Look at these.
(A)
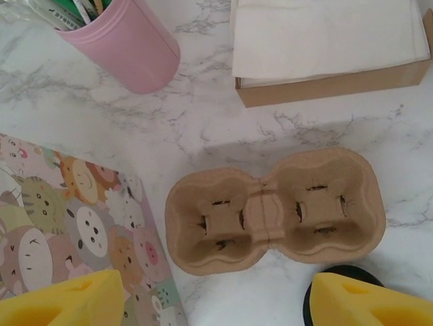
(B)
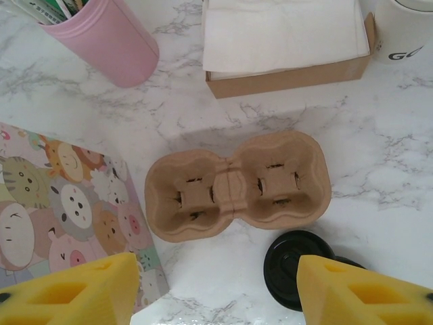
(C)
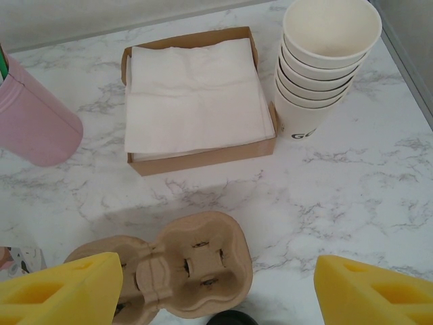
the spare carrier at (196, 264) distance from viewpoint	328 mm
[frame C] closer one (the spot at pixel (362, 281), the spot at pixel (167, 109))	the spot at pixel (362, 281)
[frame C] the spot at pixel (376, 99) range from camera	430 mm
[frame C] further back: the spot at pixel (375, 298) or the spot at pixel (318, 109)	the spot at pixel (318, 109)
